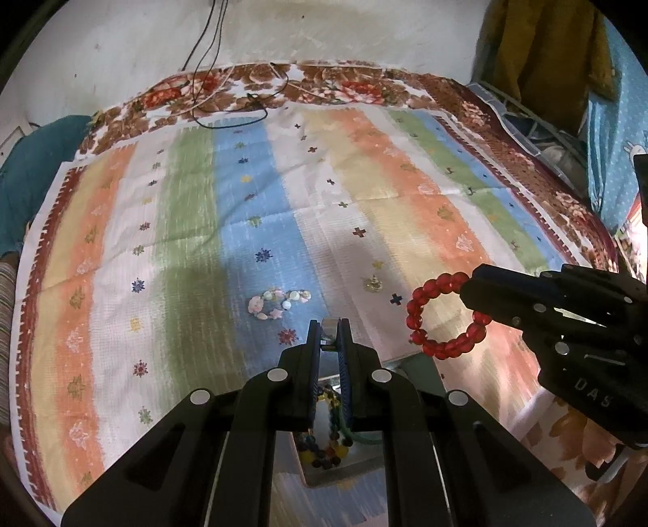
If you measured from the camera, would the surface at <336, 146> or the surface at <466, 296> be closer?
=> The closer one is the surface at <466, 296>.
Work out whether the surface at <308, 114> or the surface at <206, 373> is the more distant one.
=> The surface at <308, 114> sits farther back.
is the surface at <370, 157> behind the surface at <233, 264> depth-wise
(Y/N)
=> Y
Give me the depth of the surface at <258, 148>. Round it.
=> About 46cm from the camera.
need distance the surface at <206, 373> to the surface at <258, 148>
Round it.
=> approx 43cm
